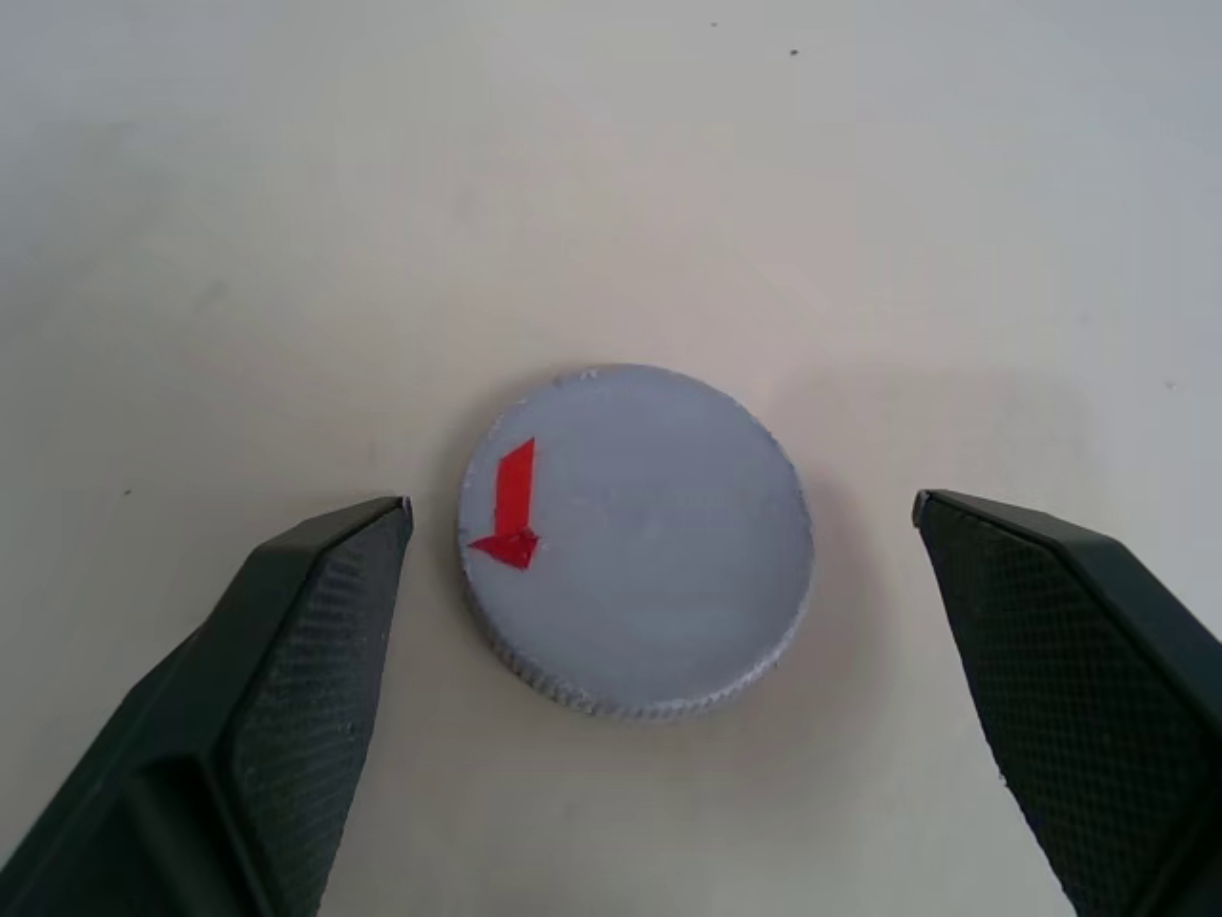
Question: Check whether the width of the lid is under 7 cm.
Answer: yes

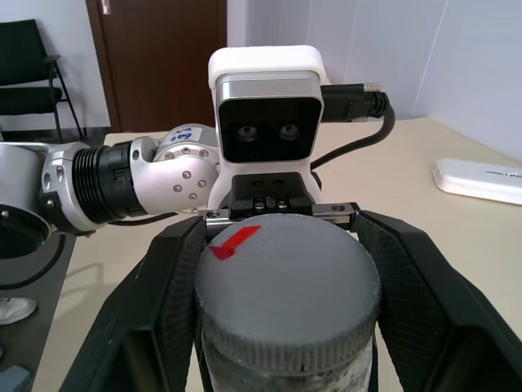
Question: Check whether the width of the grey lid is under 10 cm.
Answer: yes

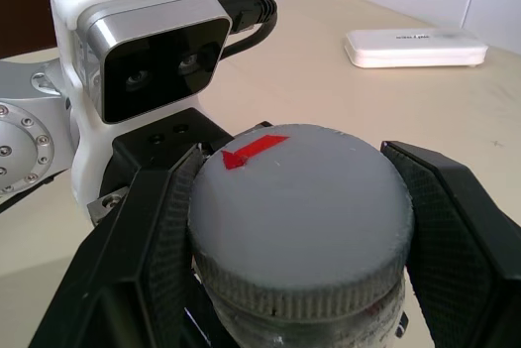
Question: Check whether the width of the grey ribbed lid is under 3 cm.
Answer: no

